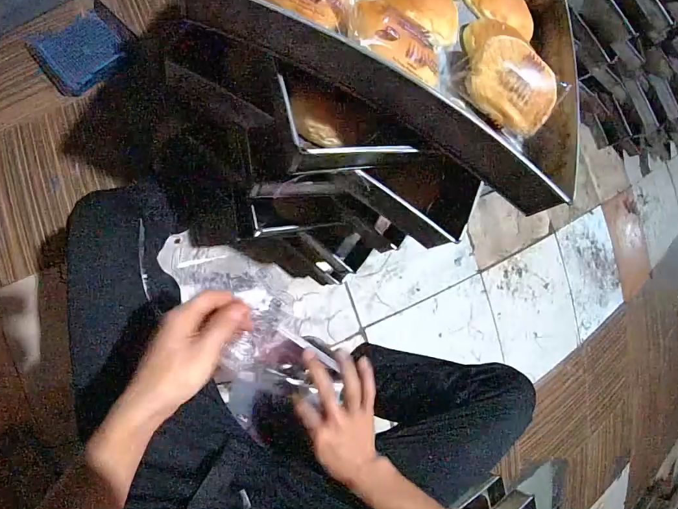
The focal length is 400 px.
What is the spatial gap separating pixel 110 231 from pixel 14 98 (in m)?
0.481

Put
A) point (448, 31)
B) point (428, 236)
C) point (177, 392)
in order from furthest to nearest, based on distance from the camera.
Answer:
point (428, 236), point (448, 31), point (177, 392)

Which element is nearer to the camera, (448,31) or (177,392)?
(177,392)

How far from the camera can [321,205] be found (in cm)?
67.7

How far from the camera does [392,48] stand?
32.9 centimetres

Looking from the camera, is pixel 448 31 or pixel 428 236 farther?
pixel 428 236

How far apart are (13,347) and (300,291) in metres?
0.670

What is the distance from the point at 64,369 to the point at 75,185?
0.414 m

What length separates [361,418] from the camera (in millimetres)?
400

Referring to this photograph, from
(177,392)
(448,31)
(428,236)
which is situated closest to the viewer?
(177,392)

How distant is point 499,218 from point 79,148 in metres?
1.124

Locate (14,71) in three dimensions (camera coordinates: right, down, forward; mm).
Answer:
(-805, -526, 713)

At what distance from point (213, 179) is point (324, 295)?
0.366 meters

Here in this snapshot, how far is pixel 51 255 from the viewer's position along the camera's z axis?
0.705 meters

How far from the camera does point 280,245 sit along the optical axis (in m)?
0.873

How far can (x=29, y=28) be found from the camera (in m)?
0.733

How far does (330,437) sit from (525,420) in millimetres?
321

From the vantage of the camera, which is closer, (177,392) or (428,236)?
(177,392)

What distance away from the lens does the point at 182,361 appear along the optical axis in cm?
27.4

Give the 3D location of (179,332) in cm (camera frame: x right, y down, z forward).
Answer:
(-12.0, 6.0, 28.3)

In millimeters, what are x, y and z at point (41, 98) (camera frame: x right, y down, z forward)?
(-704, -420, 732)

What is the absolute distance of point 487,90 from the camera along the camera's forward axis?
395 millimetres

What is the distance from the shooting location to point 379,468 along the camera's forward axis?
0.394m
